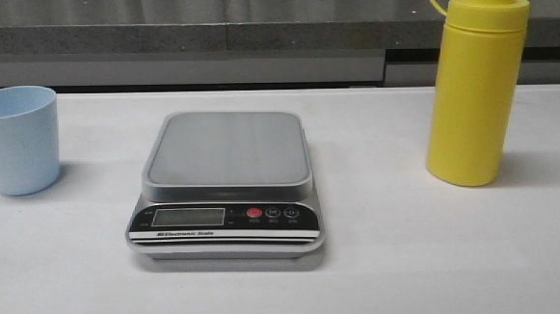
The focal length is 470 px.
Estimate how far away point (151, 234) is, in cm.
34.6
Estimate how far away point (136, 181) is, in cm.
45.0
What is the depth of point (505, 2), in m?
0.381
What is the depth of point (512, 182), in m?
0.435
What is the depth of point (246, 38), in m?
0.633
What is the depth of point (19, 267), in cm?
34.5
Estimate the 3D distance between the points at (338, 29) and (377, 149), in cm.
19.9
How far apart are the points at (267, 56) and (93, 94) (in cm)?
24.6
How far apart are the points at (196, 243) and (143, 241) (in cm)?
3.9
